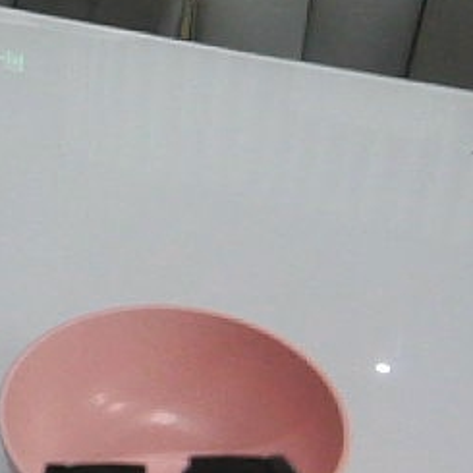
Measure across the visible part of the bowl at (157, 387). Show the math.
Real size ≈ 13.3 cm
Edges: (3, 439), (328, 382)
Apparent size = √((328 − 3)² + (439 − 382)²) = 330 px
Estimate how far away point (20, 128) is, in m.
0.70
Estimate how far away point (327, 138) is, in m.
0.73
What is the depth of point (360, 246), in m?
0.60
